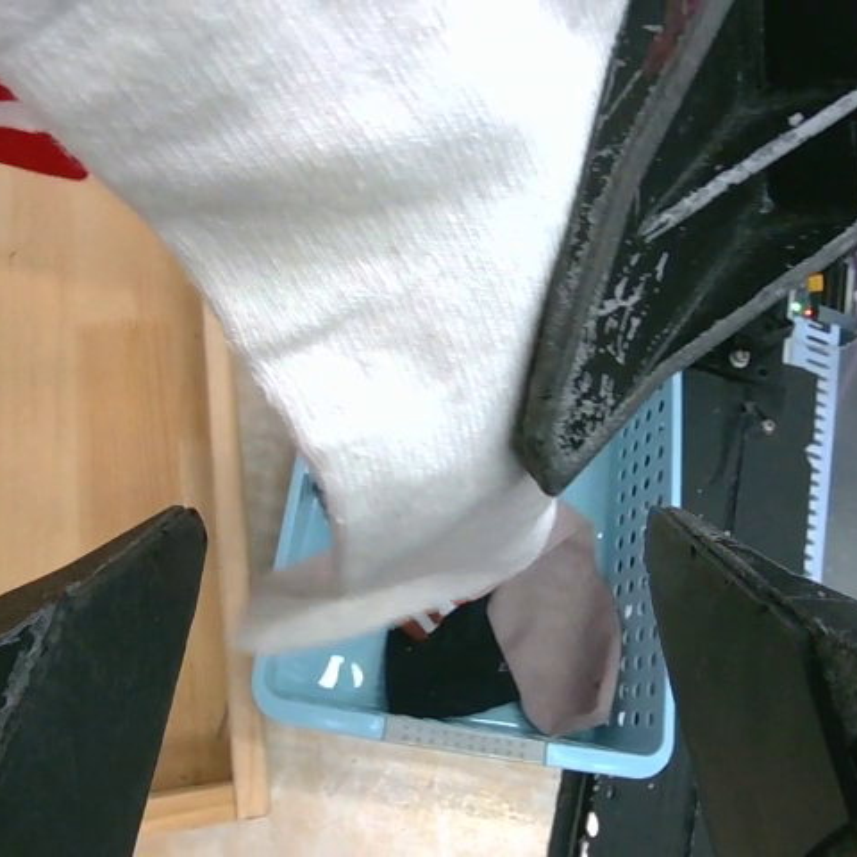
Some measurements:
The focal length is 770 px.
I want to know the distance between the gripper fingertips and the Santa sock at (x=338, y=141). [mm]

85 mm

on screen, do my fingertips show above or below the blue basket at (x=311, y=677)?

above

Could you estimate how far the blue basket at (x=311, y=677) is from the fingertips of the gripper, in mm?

322 mm

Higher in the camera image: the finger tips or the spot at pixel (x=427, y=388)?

the spot at pixel (x=427, y=388)

